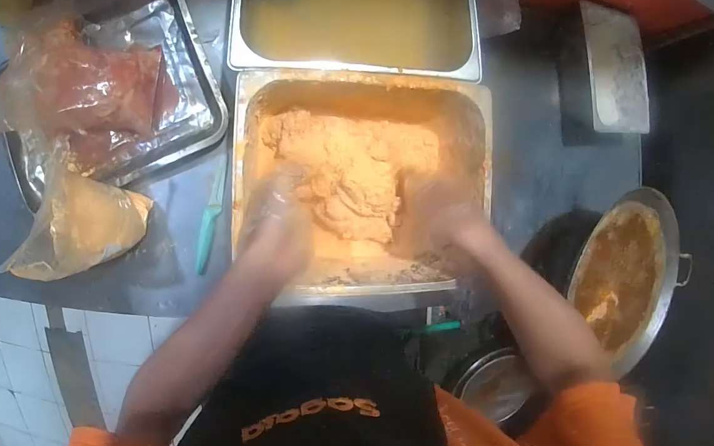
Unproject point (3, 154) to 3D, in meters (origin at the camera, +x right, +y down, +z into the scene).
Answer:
(-0.571, -0.086, 0.420)

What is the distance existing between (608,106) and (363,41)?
84.3 cm

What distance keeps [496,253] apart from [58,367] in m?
1.879

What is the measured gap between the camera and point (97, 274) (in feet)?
1.664

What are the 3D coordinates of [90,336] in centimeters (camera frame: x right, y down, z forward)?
(-111.1, 53.8, 130.8)

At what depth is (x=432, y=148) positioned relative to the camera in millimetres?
583

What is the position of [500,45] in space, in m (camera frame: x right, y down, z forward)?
(0.367, -0.424, 0.829)

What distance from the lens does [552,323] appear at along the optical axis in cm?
35.0

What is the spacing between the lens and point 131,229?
1.574 ft

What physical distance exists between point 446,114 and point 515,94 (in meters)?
0.448

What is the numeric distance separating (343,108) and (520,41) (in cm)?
61.8

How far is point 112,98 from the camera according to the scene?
43.3cm

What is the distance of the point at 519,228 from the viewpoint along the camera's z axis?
0.909 meters

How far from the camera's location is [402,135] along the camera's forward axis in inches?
22.85

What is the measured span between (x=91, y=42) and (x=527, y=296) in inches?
28.18

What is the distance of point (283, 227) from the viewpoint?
39.7cm

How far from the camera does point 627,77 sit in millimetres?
850
